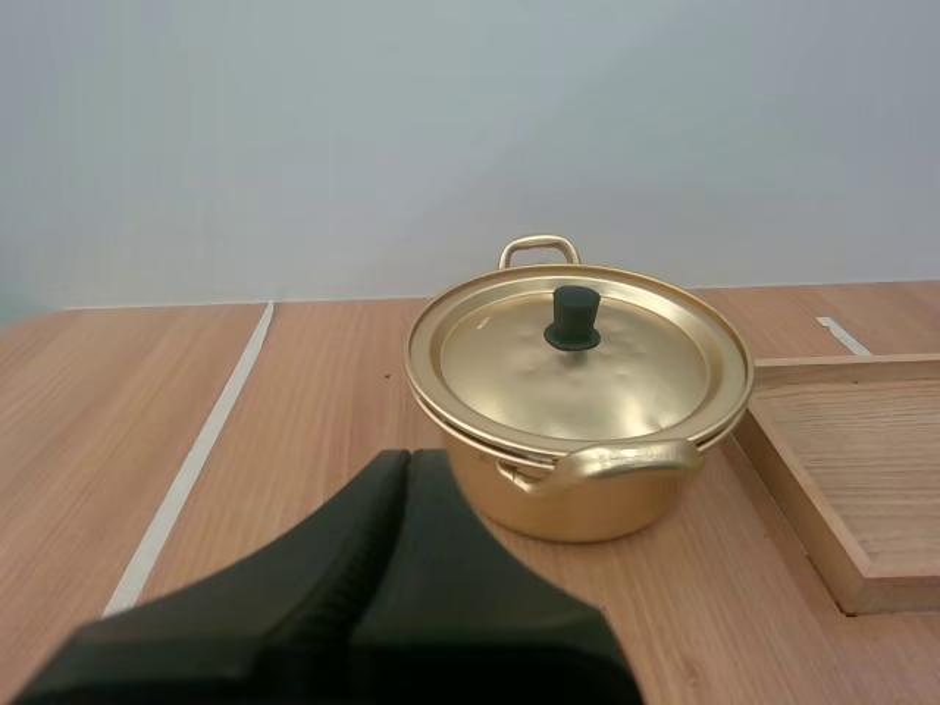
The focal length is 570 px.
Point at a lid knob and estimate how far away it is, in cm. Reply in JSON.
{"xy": [569, 334], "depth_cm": 27.6}
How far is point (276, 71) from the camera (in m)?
0.396
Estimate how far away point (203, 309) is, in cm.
48.3
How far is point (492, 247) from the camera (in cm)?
47.7
